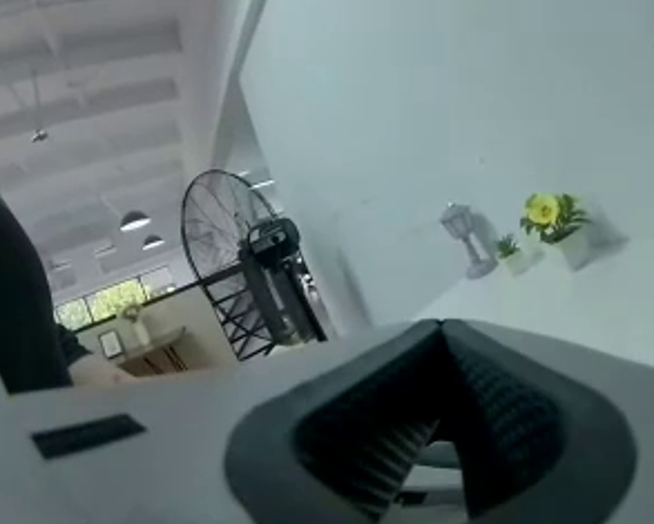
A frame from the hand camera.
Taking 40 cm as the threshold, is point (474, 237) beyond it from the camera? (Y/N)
Y.
